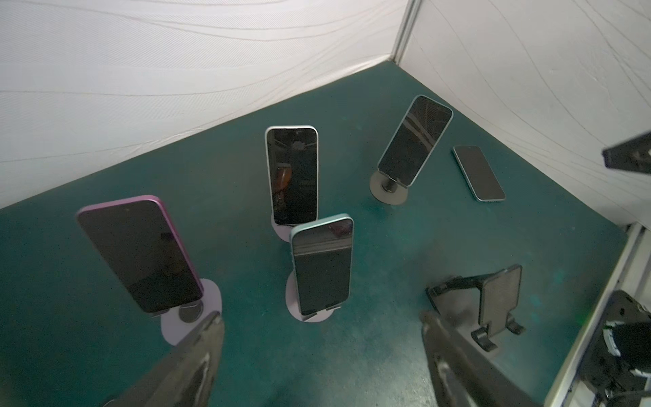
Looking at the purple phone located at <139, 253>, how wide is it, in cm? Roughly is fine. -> 7
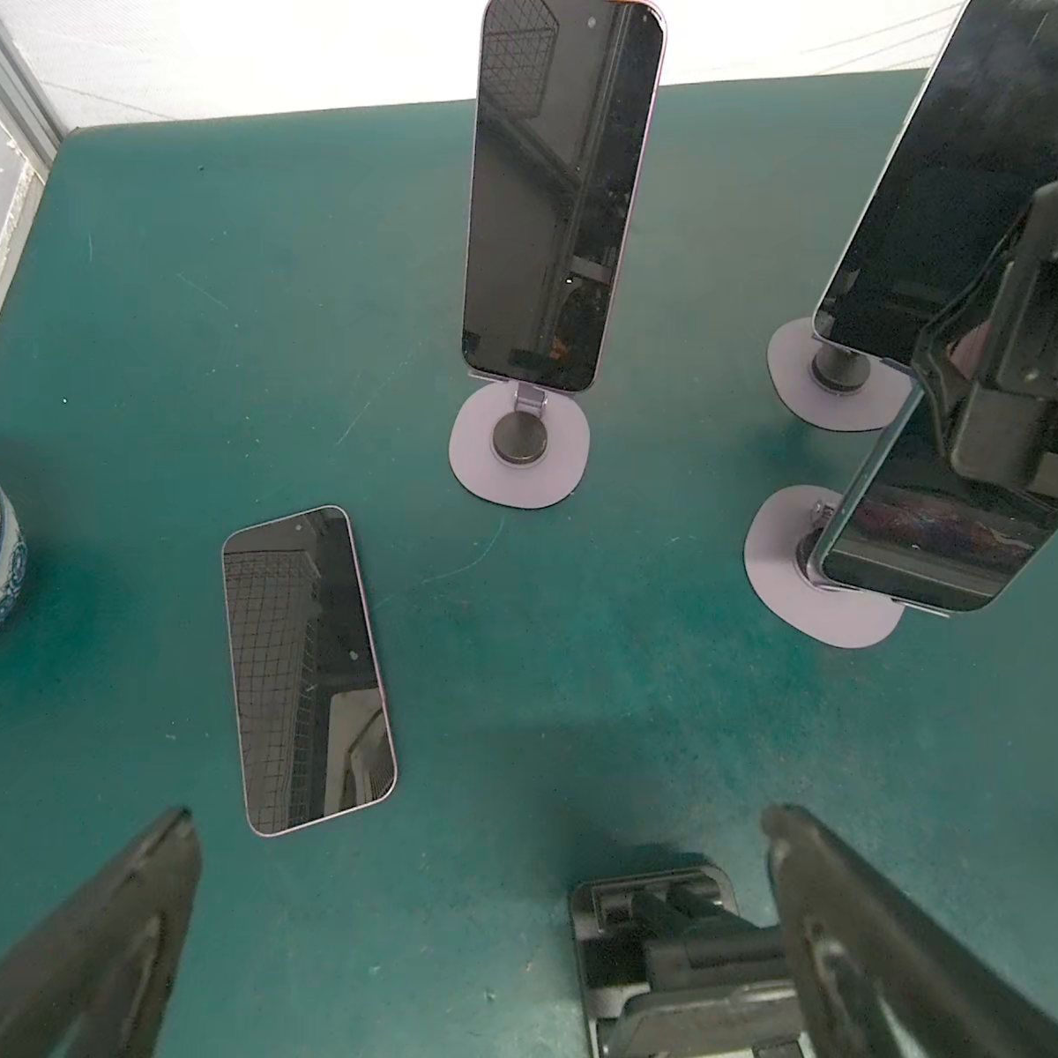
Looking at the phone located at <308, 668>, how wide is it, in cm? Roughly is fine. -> 7
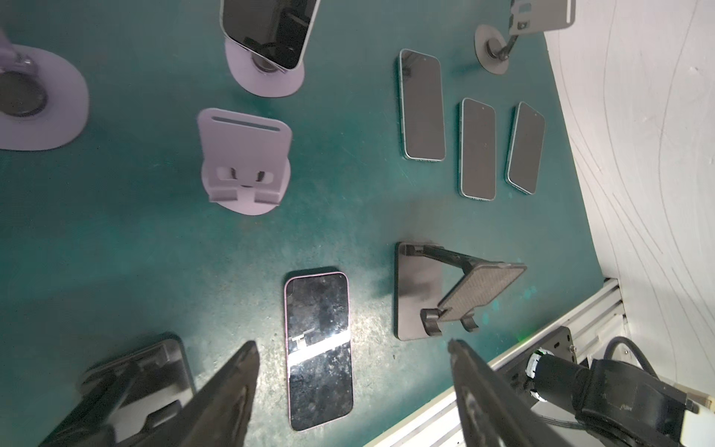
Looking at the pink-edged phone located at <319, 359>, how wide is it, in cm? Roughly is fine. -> 7
